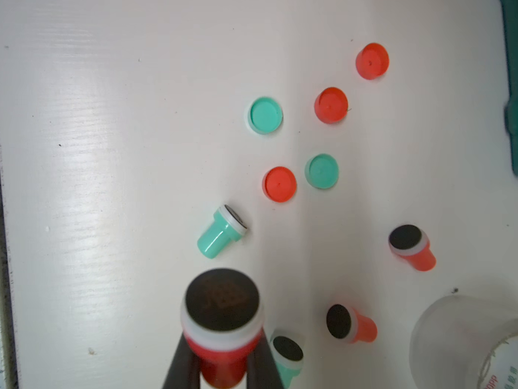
1. The green cap seen at x=321, y=171 is not as close as the fallen green stamp to which side edge of the photo, right or left?
left
2. Would a person facing the camera see the fallen green stamp to the left of the green cap seen at x=321, y=171?
no
3. If y counts upward from the bottom of the image, does max(y of the green cap seen at x=321, y=171, y of the fallen green stamp) equal the y of the green cap seen at x=321, y=171?
yes
